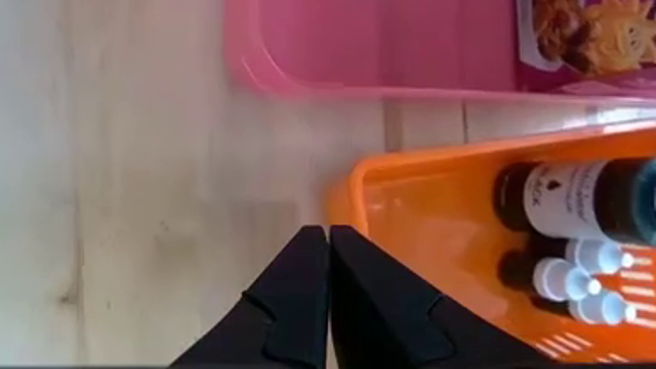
range the orange tray seen at (435, 218) to the spot at pixel (564, 114) - 3.8 inches
depth reading for the larger dark bottle seen at (624, 203) - 8.4 inches
Distance (the spot at pixel (364, 120), the spot at pixel (639, 297)) - 5.8 inches
